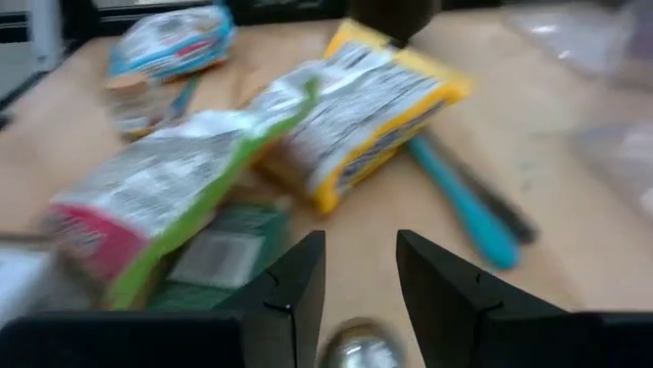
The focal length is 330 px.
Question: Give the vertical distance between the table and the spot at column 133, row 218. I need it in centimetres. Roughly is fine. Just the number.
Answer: 7

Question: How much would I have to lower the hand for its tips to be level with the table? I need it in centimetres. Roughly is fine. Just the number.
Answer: 7

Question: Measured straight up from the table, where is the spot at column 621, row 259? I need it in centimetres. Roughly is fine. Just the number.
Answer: 0

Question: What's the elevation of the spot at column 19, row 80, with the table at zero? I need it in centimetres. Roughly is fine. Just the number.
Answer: 0

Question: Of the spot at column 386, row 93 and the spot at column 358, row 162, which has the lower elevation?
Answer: spot at column 358, row 162

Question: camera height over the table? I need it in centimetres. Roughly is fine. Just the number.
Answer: 15

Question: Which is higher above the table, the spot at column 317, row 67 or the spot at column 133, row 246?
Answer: spot at column 133, row 246

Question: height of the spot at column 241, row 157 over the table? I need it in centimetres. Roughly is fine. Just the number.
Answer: 7

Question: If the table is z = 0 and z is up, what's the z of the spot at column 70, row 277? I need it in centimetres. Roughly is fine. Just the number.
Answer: 3

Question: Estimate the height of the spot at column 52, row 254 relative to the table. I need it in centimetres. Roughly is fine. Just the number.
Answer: 4

